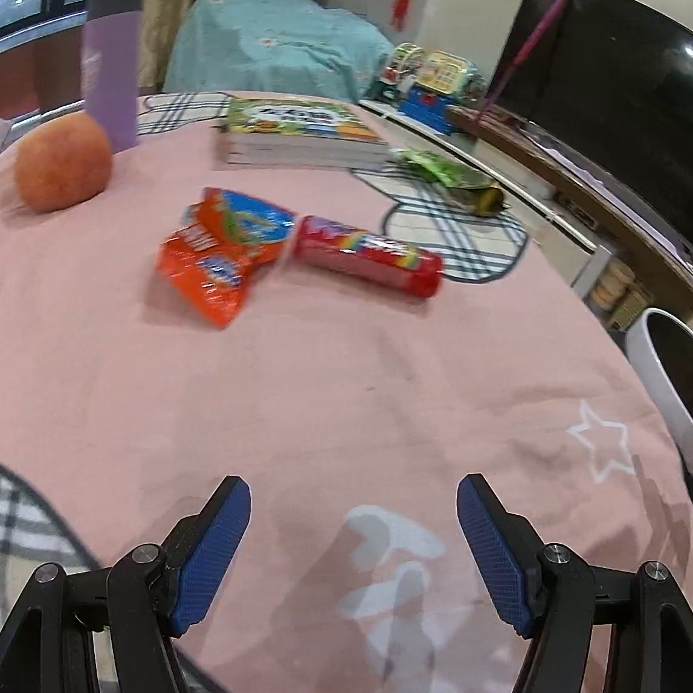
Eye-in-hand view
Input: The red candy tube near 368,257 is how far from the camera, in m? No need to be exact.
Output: 0.20 m.
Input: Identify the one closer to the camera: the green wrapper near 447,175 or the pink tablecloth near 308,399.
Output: The pink tablecloth.
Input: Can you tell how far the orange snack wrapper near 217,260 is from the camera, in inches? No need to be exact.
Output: 7 in.
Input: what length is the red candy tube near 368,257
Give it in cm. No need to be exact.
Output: 9 cm.
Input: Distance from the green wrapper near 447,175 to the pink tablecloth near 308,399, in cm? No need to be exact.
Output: 29 cm.
